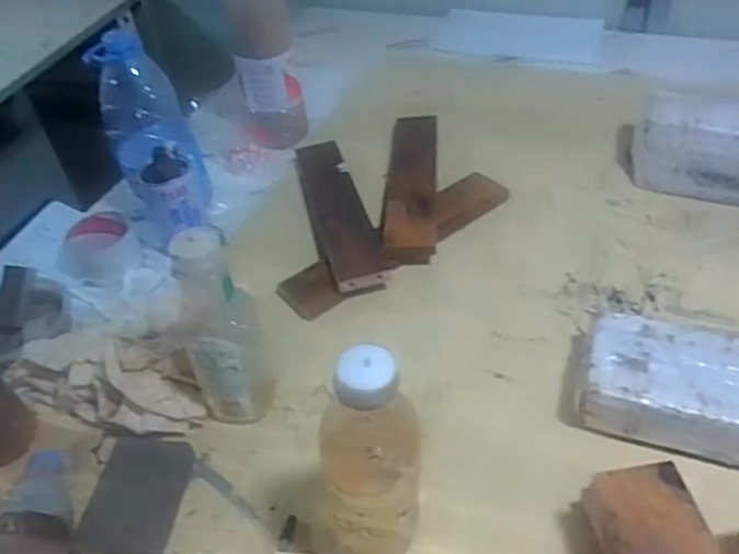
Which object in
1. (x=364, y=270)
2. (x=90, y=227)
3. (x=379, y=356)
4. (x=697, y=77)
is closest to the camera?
(x=379, y=356)

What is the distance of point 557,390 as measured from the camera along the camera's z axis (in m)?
0.636

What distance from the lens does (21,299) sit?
76.9 centimetres

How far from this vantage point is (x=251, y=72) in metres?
0.951

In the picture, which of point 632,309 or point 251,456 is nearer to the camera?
point 251,456

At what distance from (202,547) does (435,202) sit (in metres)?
0.473

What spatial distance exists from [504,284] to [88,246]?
0.502m

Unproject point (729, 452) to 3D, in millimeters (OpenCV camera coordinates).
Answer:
(300, 147, 556)

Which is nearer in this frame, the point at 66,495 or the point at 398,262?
the point at 66,495

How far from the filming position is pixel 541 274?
0.750 meters

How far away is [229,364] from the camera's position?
57.5cm

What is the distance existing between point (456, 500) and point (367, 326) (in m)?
0.213

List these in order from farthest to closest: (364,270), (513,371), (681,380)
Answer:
(364,270)
(513,371)
(681,380)

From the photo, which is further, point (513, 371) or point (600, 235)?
point (600, 235)

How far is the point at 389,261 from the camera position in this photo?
767 mm

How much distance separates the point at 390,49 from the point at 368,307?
2.229ft

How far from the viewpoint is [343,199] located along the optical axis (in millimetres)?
840

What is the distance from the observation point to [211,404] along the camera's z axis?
62.9 cm

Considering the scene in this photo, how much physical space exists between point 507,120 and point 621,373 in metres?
0.559

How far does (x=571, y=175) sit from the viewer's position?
0.884 meters

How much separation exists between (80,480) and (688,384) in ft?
1.756

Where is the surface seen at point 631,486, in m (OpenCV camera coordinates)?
(0.186, 0.149, 0.475)

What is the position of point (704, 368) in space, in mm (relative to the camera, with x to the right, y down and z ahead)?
(283, 77, 564)
